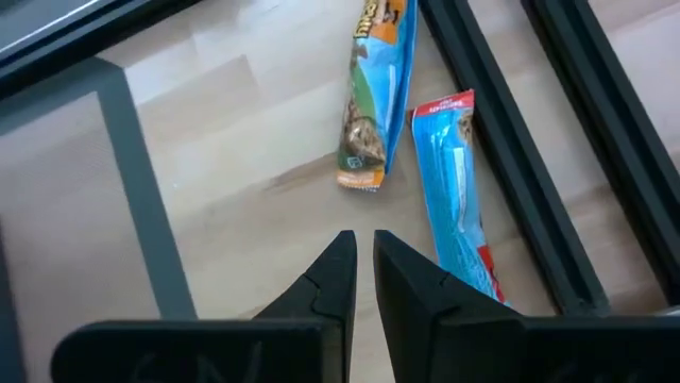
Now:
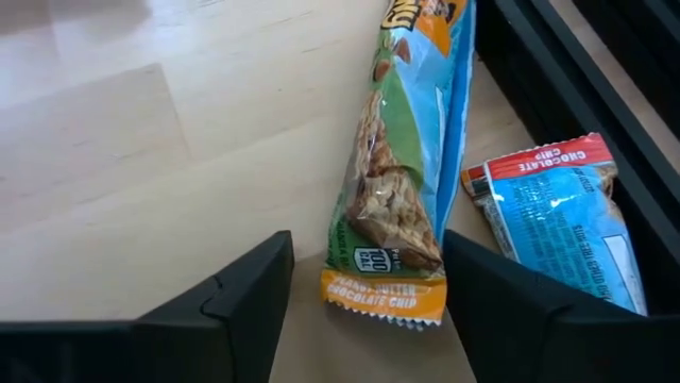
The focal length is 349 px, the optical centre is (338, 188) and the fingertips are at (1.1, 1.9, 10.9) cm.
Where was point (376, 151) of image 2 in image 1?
[351, 110]
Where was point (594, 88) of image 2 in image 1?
[481, 60]
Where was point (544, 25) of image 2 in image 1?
[459, 18]
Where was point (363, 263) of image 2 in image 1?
[351, 164]
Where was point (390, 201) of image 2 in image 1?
[359, 134]
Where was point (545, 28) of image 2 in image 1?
[459, 20]
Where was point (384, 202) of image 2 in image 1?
[356, 135]
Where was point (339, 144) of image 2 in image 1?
[341, 95]
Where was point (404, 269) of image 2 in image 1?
[367, 165]
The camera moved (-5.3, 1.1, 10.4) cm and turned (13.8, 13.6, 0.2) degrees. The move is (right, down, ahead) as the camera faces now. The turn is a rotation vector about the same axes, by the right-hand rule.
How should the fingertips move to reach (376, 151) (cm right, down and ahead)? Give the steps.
In image 1: (351, 110)
Lens distortion: small
Without the rotation = (351, 110) rotated by (-13.8, -13.6, -0.2) degrees = (267, 195)
Parallax in x = 267 − 376 = -109 px
Pixels from centre = 267 − 338 = -71 px
Depth = (focal length × move right − pixels from centre × move ahead) / parallax = (349 × (-5.3) − (-71) × 10.4) / (-109) = (-1849.7 − (-738.4)) / (-109) = -1111.3 / (-109) = 10.2 cm
Right of the camera = (x − centre x) × depth / focal length = (376 − 338) × 10.2 / 349 = 1.1 cm
Down from the camera = (y − centre y) × depth / focal length = (151 − 188) × 10.2 / 349 = -1.1 cm
Offset = (right, down, depth) − fingertips = (1.1, -1.1, 10.2) − (1.1, 1.9, 10.9) = (0.0, -3.0, -0.7) cm
Between the fingers? no
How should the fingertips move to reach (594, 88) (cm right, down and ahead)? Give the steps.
In image 1: (481, 60)
Lens distortion: small
Without the rotation = (481, 60) rotated by (-13.8, -13.6, -0.2) degrees = (386, 154)
Parallax in x = 386 − 594 = -208 px
Pixels from centre = 386 − 338 = 48 px
Depth = (focal length × move right − pixels from centre × move ahead) / parallax = (349 × (-5.3) − 48 × 10.4) / (-208) = (-1849.7 − 499.2) / (-208) = -2348.9 / (-208) = 11.3 cm
Right of the camera = (x − centre x) × depth / focal length = (594 − 338) × 11.3 / 349 = 8.3 cm
Down from the camera = (y − centre y) × depth / focal length = (88 − 188) × 11.3 / 349 = -3.2 cm
Offset = (right, down, depth) − fingertips = (8.3, -3.2, 11.3) − (1.1, 1.9, 10.9) = (7.2, -5.1, 0.4) cm
Between the fingers? no
